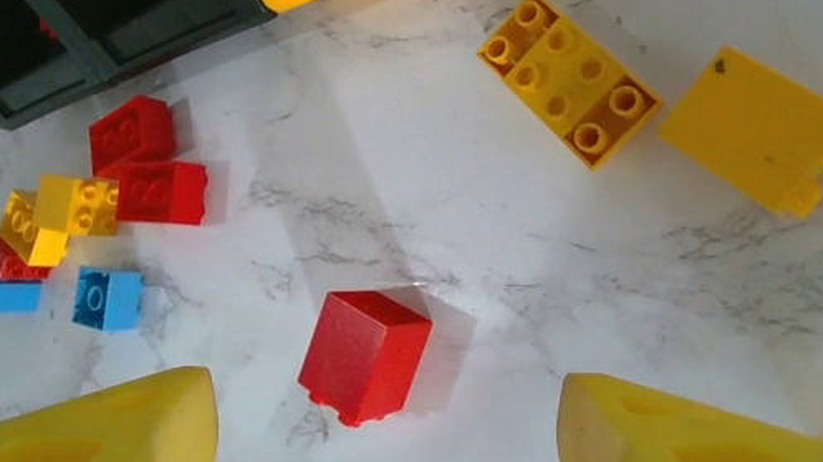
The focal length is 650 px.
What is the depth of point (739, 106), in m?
0.180
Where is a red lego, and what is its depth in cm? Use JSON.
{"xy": [365, 355], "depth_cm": 23.6}
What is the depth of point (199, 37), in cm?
32.1
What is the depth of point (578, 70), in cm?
21.6
